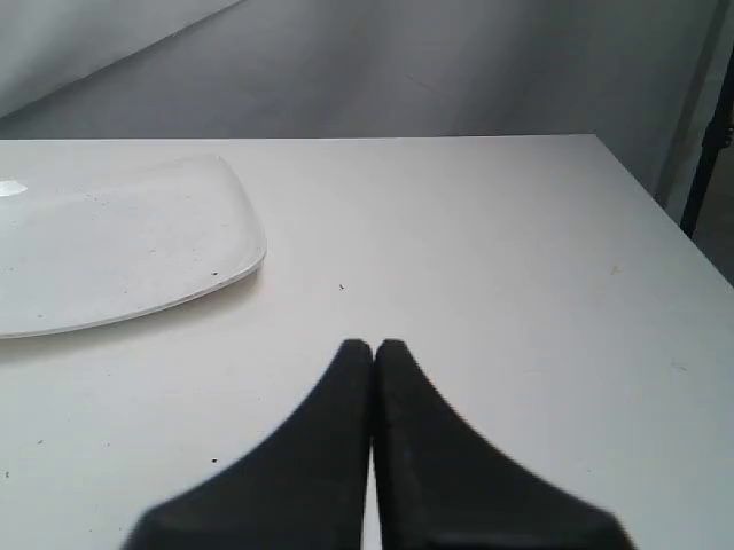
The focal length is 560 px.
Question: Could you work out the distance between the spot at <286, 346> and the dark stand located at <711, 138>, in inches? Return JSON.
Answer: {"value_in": 27.4}

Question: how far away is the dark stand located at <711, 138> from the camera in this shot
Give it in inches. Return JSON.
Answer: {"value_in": 30.7}

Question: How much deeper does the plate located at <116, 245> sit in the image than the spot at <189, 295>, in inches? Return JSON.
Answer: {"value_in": 3.0}

